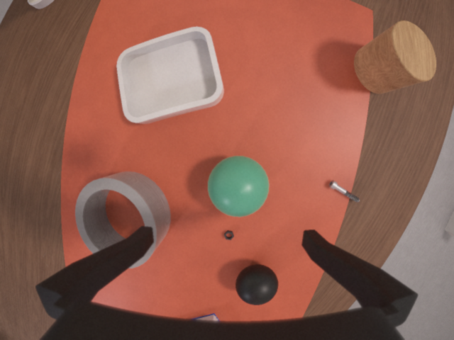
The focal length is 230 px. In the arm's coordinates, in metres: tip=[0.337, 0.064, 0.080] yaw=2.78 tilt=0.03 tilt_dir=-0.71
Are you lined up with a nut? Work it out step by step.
Nut: at (227, 237)
Going straight down, the gripper lands at: (230, 214)
Offset right in the picture ≈ -0.003 m
Offset up in the picture ≈ -0.042 m
Picture right, in the arm's axes = (cos(yaw), sin(yaw)) = (cos(2.78), sin(2.78)) = (-0.935, 0.354)
Picture up, in the arm's axes = (-sin(yaw), cos(yaw)) = (-0.354, -0.935)
Move = offset right × picture right + offset up × picture up = -0.003 × (-0.935, 0.354) + (-0.042) × (-0.354, -0.935) = (0.018, 0.038) m
Target = tip + move = (0.337, 0.064) + (0.018, 0.038) = (0.355, 0.102) m
Length of the move = √(0.018² + 0.038²) = 0.042 m
Lined up (within 0.02 m)? 0.042 ≥ 0.02, so no
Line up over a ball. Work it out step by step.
Ball: at (238, 186)
Going straight down, the gripper lands at: (230, 214)
Offset right in the picture ≈ 0.006 m
Offset up in the picture ≈ 0.028 m
Picture right, in the arm's axes = (cos(yaw), sin(yaw)) = (cos(2.78), sin(2.78)) = (-0.935, 0.354)
Picture up, in the arm's axes = (-sin(yaw), cos(yaw)) = (-0.354, -0.935)
Move = offset right × picture right + offset up × picture up = 0.006 × (-0.935, 0.354) + 0.028 × (-0.354, -0.935) = (-0.016, -0.024) m
Target = tip + move = (0.337, 0.064) + (-0.016, -0.024) = (0.321, 0.040) m
Length of the move = √((-0.016)² + (-0.024)²) = 0.029 m
Lined up already (within 0.02 m)? 0.029 ≥ 0.02, so no
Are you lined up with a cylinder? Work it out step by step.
Cylinder: at (396, 59)
Going straight down, the gripper lands at: (230, 214)
Offset right in the picture ≈ 0.143 m
Offset up in the picture ≈ 0.145 m
Picture right, in the arm's axes = (cos(yaw), sin(yaw)) = (cos(2.78), sin(2.78)) = (-0.935, 0.354)
Picture up, in the arm's axes = (-sin(yaw), cos(yaw)) = (-0.354, -0.935)
Move = offset right × picture right + offset up × picture up = 0.143 × (-0.935, 0.354) + 0.145 × (-0.354, -0.935) = (-0.185, -0.085) m
Target = tip + move = (0.337, 0.064) + (-0.185, -0.085) = (0.152, -0.021) m
Length of the move = √((-0.185)² + (-0.085)²) = 0.204 m
Lined up (within 0.02 m)? 0.204 ≥ 0.02, so no
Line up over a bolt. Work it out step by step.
Bolt: at (342, 190)
Going straight down, the gripper lands at: (230, 214)
Offset right in the picture ≈ 0.123 m
Offset up in the picture ≈ 0.014 m
Picture right, in the arm's axes = (cos(yaw), sin(yaw)) = (cos(2.78), sin(2.78)) = (-0.935, 0.354)
Picture up, in the arm's axes = (-sin(yaw), cos(yaw)) = (-0.354, -0.935)
Move = offset right × picture right + offset up × picture up = 0.123 × (-0.935, 0.354) + 0.014 × (-0.354, -0.935) = (-0.120, 0.030) m
Target = tip + move = (0.337, 0.064) + (-0.120, 0.030) = (0.217, 0.094) m
Length of the move = √((-0.120)² + 0.030²) = 0.124 m
Lined up already (within 0.02 m)? 0.124 ≥ 0.02, so no
